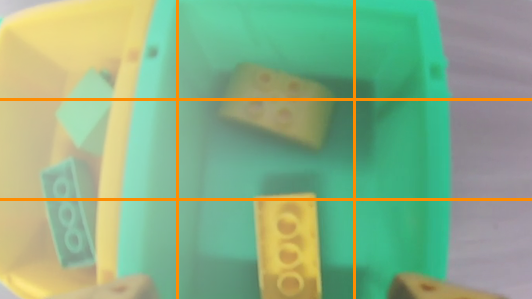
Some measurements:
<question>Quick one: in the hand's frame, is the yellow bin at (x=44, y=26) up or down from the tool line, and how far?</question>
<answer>73 mm up</answer>
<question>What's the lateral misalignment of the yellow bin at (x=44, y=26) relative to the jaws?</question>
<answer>132 mm left</answer>
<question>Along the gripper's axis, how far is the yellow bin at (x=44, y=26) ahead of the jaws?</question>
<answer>approx. 94 mm</answer>
